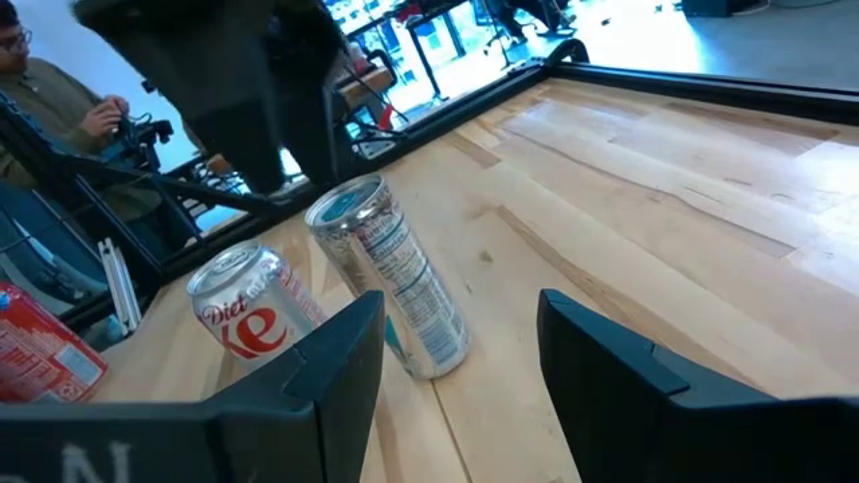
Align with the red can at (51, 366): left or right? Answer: left
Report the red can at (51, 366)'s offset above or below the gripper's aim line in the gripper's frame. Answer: down by 17.1 cm
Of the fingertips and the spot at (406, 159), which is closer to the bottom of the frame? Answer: the fingertips
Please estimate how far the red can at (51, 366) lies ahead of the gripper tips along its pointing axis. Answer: around 20.6 cm
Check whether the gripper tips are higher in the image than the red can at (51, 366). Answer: yes
